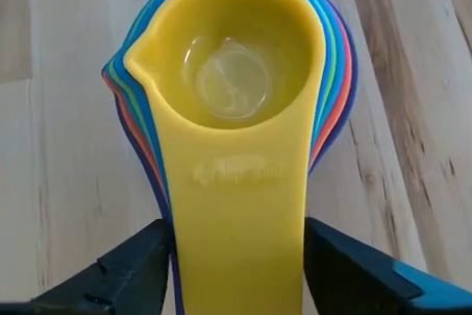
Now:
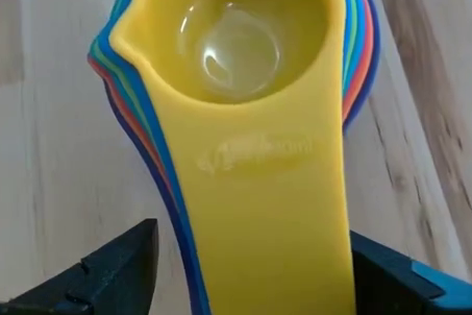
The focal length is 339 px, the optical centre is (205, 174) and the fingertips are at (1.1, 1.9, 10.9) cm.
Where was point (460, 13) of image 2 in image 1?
[427, 31]
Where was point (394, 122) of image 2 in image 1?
[366, 126]
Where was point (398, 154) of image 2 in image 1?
[368, 154]
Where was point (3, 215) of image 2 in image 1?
[10, 203]
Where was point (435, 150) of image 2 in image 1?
[400, 152]
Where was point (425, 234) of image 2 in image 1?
[389, 225]
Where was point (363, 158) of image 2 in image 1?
[337, 156]
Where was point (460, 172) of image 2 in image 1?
[421, 172]
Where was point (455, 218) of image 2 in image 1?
[415, 212]
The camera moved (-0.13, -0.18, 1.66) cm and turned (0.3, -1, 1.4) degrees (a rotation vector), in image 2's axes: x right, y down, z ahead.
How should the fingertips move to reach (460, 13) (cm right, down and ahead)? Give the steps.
Match in image 1: (427, 31)
Lens distortion: small
With the camera's turn undone = (427, 31) rotated by (-0.3, 1, -1.4) degrees = (431, 26)
Disparity in x = 431 − 460 = -29 px
Pixels from centre = 431 − 205 = 226 px
Depth = (focal length × move right − pixels from centre × move ahead) ÷ disparity = (339 × (-0.13) − 226 × 1.66) ÷ (-29) = (-44.07 − 375.16) ÷ (-29) = -419.23 ÷ (-29) = 14.5 cm
Right of the camera ≈ 11.1 cm
Down from the camera ≈ -7.0 cm
From the fingertips = (right, down, depth) − fingertips = (11.1, -7.0, 14.5) − (1.1, 1.9, 10.9) = (10.0, -8.9, 3.6) cm
If I closed now, would that point be between the fingertips? no
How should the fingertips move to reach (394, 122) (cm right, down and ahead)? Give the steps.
Match in image 1: (366, 126)
Lens distortion: small
With the camera's turn undone = (366, 126) rotated by (-0.3, 1, -1.4) degrees = (372, 123)
Disparity in x = 372 − 394 = -22 px
Pixels from centre = 372 − 205 = 167 px
Depth = (focal length × move right − pixels from centre × move ahead) ÷ disparity = (339 × (-0.13) − 167 × 1.66) ÷ (-22) = (-44.07 − 277.22) ÷ (-22) = -321.29 ÷ (-22) = 14.6 cm
Right of the camera = (x − centre x) × depth ÷ focal length = (394 − 205) × 14.6 ÷ 339 = 8.1 cm
Down from the camera = (y − centre y) × depth ÷ focal length = (122 − 174) × 14.6 ÷ 339 = -2.2 cm
From the fingertips = (right, down, depth) − fingertips = (8.1, -2.2, 14.6) − (1.1, 1.9, 10.9) = (7.0, -4.1, 3.7) cm
If I closed now, would that point be between the fingertips? no
